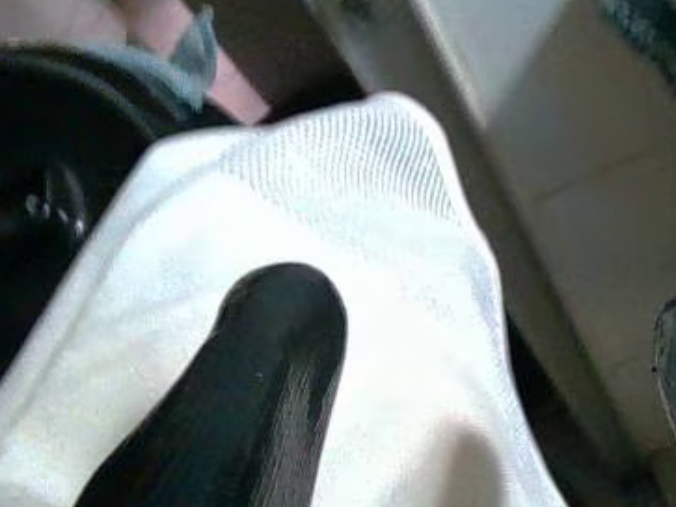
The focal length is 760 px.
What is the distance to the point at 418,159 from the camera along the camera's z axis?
24.3 cm

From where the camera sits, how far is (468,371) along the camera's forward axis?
159 millimetres

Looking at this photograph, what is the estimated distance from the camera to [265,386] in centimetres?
7.4

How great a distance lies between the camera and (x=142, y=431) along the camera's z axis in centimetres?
7.2

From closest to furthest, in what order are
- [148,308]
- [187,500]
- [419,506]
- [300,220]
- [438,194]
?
[187,500], [419,506], [148,308], [300,220], [438,194]

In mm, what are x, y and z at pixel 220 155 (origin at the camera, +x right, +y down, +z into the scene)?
(-31, -26, 207)

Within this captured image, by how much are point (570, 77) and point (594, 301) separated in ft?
0.816

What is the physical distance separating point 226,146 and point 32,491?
0.346 ft

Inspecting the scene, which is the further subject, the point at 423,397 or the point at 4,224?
the point at 4,224

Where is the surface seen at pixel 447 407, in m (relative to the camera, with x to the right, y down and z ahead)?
(0.021, 0.030, 0.143)

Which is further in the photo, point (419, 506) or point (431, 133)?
point (431, 133)

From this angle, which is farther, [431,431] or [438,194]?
[438,194]

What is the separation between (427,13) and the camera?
35.9 cm

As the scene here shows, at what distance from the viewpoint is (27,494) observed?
0.448 feet

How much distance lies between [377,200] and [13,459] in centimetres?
11.1

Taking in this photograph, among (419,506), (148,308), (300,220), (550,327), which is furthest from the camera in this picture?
(550,327)

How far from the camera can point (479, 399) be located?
15.1 centimetres

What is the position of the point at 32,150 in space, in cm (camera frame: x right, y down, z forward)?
(-10.0, -3.4, 26.1)

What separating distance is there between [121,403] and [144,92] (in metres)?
0.146

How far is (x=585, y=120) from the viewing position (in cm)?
43.5

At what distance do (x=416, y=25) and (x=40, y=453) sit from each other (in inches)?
11.18

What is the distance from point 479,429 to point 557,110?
0.324 metres

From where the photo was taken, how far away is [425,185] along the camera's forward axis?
0.235 meters
